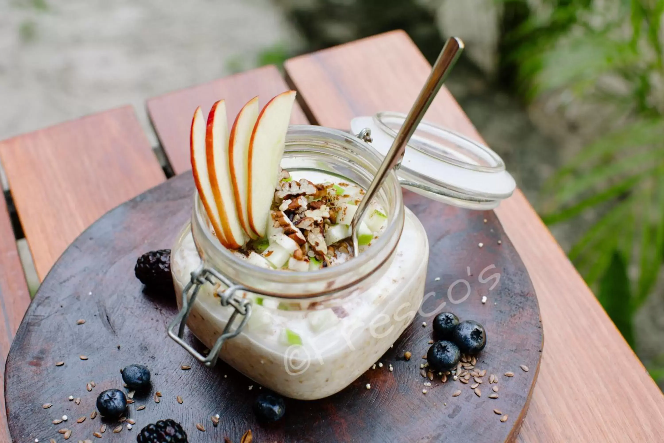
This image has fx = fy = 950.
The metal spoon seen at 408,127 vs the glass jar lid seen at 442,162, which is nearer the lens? The metal spoon, by the look of it.
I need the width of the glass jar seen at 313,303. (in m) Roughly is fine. Probably around 0.10 metres.
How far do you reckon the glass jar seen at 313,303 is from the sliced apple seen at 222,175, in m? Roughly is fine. Best guess: 0.07 metres.
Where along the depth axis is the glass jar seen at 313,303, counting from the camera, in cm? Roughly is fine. Depth: 40 centimetres.
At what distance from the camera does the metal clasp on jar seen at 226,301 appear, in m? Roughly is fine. Somewhere near 0.38 metres.
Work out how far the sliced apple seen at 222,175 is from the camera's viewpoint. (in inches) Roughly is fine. 16 inches from the camera.
